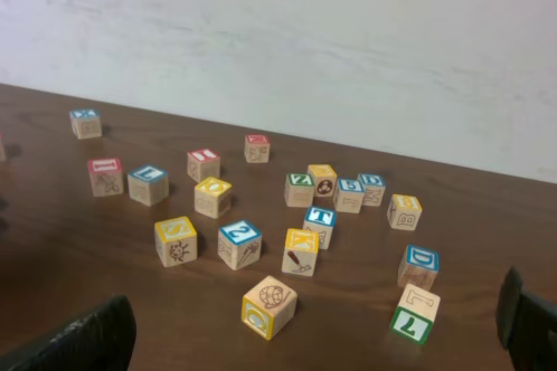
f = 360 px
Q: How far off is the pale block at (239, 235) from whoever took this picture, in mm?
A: Roughly 329 mm from the viewpoint.
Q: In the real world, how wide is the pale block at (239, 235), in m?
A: Probably around 0.039 m.
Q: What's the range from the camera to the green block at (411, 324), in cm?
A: 29.3 cm.
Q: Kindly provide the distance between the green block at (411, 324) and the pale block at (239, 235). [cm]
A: They're about 16.5 cm apart.
